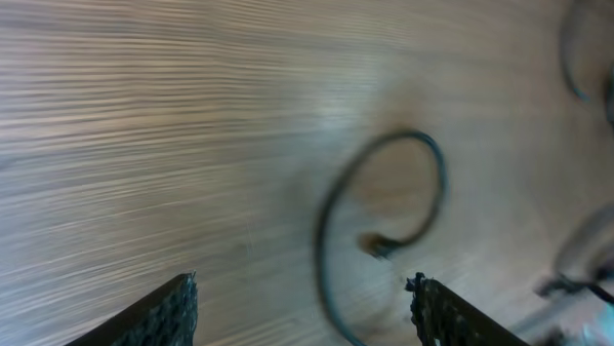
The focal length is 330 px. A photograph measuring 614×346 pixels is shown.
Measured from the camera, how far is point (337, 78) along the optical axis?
22.8 centimetres

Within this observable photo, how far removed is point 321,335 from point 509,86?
322 millimetres

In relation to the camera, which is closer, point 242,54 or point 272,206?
point 242,54

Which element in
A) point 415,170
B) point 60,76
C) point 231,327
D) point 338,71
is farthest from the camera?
point 415,170

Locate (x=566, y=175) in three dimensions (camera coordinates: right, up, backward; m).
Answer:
(0.376, -0.003, -0.471)

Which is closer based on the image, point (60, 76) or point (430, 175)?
point (60, 76)

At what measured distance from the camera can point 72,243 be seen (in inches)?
6.06

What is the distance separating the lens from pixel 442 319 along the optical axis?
3.08 inches

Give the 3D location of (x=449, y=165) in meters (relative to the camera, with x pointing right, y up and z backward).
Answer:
(0.134, 0.007, -0.309)

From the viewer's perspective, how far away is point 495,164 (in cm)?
35.7

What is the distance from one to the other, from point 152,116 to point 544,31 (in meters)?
0.45

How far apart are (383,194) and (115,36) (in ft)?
0.67

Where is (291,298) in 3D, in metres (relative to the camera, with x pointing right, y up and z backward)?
(-0.010, -0.085, -0.225)

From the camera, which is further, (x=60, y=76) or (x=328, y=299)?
(x=328, y=299)

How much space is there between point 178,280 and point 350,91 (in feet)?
0.60

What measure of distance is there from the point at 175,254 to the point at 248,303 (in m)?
0.06

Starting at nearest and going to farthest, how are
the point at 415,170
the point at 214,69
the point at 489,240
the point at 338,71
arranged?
the point at 214,69 → the point at 338,71 → the point at 415,170 → the point at 489,240

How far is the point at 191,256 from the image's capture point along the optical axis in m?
0.18

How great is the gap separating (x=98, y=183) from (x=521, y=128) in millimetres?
418

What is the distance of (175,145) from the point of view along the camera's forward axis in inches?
6.89

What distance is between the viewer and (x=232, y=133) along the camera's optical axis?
0.19 m

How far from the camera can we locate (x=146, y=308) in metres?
0.07

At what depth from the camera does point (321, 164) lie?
22.8cm
